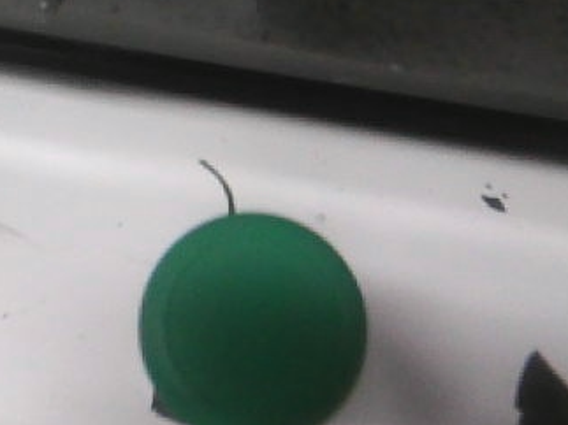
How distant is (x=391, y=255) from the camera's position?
0.23m

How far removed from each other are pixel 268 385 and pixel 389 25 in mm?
69

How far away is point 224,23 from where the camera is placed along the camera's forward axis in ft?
0.56

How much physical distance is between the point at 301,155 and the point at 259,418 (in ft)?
0.35

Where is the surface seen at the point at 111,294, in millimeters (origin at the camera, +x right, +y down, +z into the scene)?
(-43, 21, 214)

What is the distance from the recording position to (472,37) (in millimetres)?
162

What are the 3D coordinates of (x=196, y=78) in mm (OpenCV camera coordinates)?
(-24, -37, 234)

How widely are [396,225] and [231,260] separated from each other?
0.09 metres

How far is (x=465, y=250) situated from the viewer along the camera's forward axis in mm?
230

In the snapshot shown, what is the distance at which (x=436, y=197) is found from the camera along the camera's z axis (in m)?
0.23

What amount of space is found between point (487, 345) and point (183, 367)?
0.11 metres

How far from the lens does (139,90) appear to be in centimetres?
23.1

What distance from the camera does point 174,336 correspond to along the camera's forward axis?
141 mm

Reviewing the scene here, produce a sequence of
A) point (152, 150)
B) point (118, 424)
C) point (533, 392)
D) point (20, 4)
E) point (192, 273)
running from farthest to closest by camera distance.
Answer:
point (152, 150), point (118, 424), point (20, 4), point (192, 273), point (533, 392)

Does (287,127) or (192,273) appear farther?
(287,127)

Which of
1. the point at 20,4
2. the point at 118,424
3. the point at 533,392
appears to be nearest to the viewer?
the point at 533,392

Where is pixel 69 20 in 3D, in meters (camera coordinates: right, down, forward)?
(-0.044, -0.040, 0.177)

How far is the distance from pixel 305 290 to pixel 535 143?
0.393ft

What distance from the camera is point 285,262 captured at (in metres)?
0.15

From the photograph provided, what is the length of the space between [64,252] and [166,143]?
1.55 inches

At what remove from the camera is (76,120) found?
0.23 metres

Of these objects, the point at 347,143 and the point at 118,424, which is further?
the point at 347,143

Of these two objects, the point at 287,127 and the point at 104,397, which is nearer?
the point at 104,397
